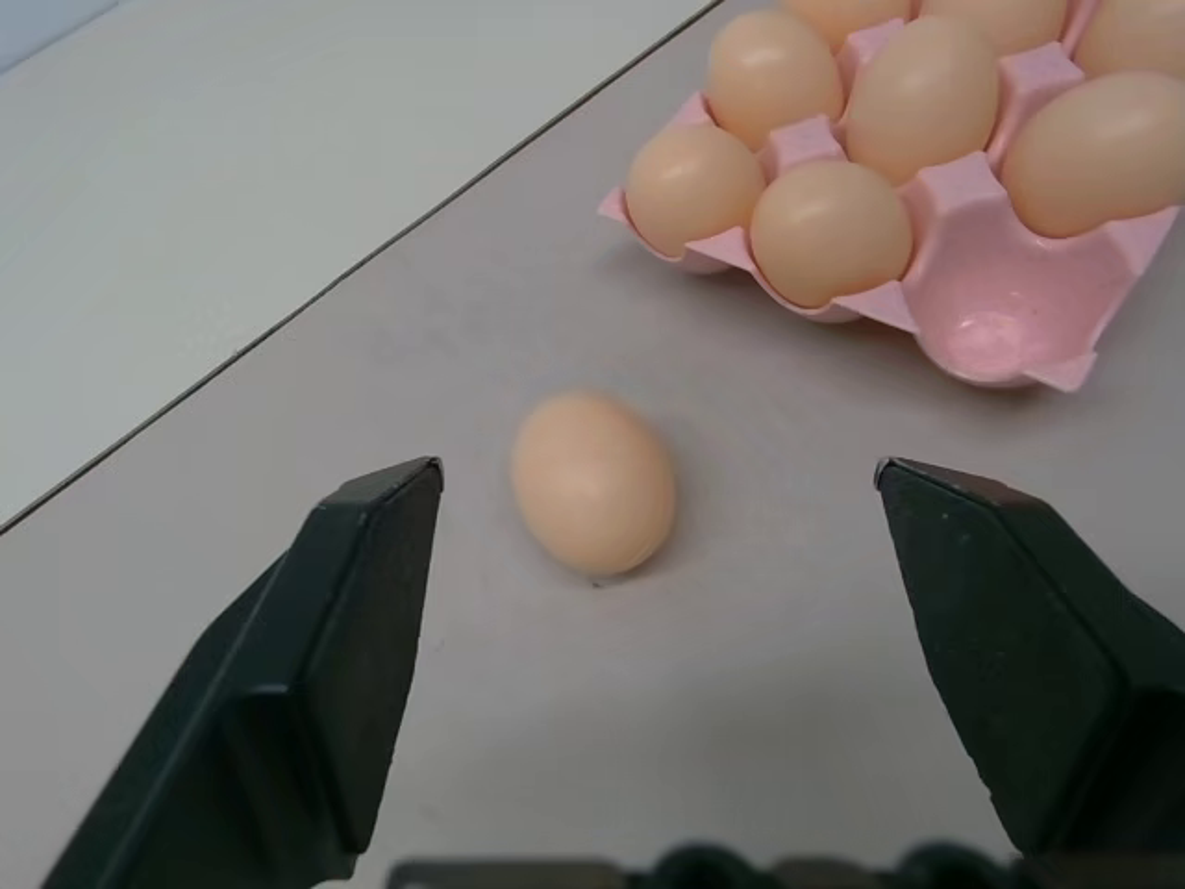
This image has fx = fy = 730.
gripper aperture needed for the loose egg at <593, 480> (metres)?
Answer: 0.04 metres
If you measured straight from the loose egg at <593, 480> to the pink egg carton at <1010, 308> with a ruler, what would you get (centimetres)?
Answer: 12 centimetres
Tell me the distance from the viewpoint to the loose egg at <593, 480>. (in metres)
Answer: 0.17 metres
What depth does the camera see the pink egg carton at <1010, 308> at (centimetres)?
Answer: 18 centimetres
